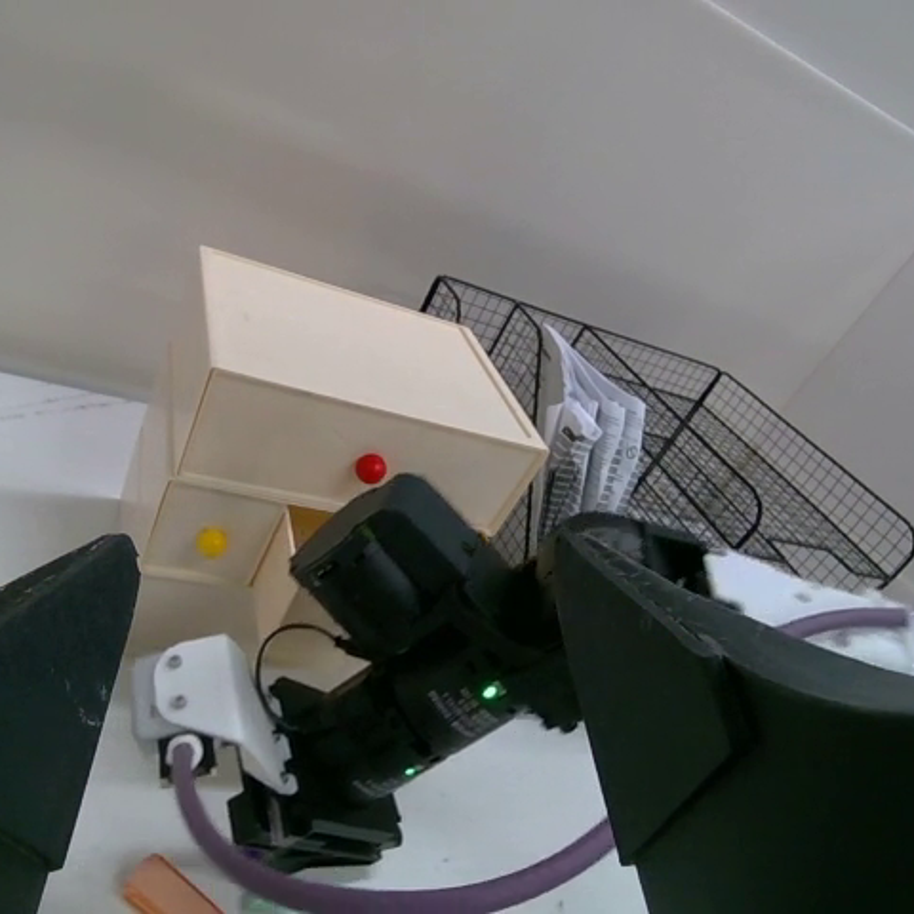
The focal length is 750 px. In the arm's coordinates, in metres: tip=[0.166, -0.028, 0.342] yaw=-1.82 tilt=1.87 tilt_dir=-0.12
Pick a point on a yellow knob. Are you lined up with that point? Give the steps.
Yellow knob: pixel (214, 541)
Where the gripper would land if lowered straight down: below the picture
Offset right in the picture ≈ -0.007 m
Offset up in the picture ≈ 0.254 m
Picture right, in the arm's axes = (cos(yaw), sin(yaw)) = (cos(-1.82), sin(-1.82)) = (-0.247, -0.969)
Picture up, in the arm's axes = (-sin(yaw), cos(yaw)) = (0.969, -0.247)
Move = offset right × picture right + offset up × picture up = -0.007 × (-0.247, -0.969) + 0.254 × (0.969, -0.247) = (0.248, -0.056) m
Goal = tip + move = (0.166, -0.028) + (0.248, -0.056) = (0.414, -0.084) m
Length of the move = √(0.248² + (-0.056)²) = 0.254 m
Lined up (within 0.02 m)? 0.254 ≥ 0.02, so no
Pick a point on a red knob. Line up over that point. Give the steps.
Red knob: pixel (370, 467)
Where the gripper would land if lowered straight down: below the picture
Offset right in the picture ≈ 0.065 m
Offset up in the picture ≈ 0.267 m
Picture right, in the arm's axes = (cos(yaw), sin(yaw)) = (cos(-1.82), sin(-1.82)) = (-0.247, -0.969)
Picture up, in the arm's axes = (-sin(yaw), cos(yaw)) = (0.969, -0.247)
Move = offset right × picture right + offset up × picture up = 0.065 × (-0.247, -0.969) + 0.267 × (0.969, -0.247) = (0.243, -0.129) m
Goal = tip + move = (0.166, -0.028) + (0.243, -0.129) = (0.409, -0.157) m
Length of the move = √(0.243² + (-0.129)²) = 0.275 m
Lined up before moving (within 0.02 m)? 0.275 ≥ 0.02, so no
